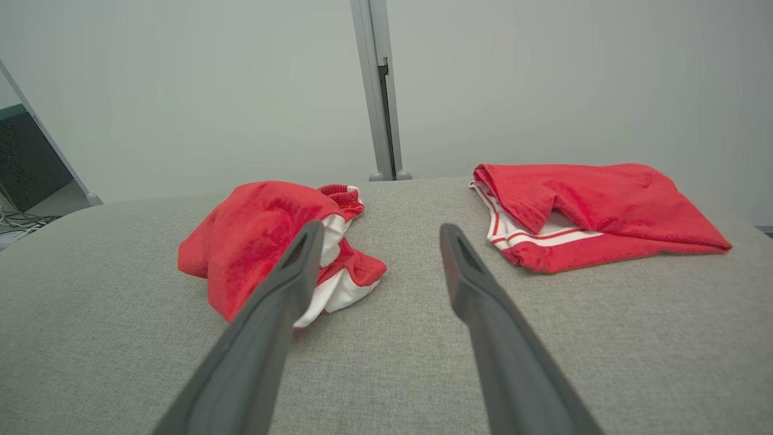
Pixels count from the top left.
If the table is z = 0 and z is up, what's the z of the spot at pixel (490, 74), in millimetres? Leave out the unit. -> 71
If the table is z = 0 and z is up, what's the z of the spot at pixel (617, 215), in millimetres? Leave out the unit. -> 22
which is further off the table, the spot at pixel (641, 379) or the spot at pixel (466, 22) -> spot at pixel (466, 22)
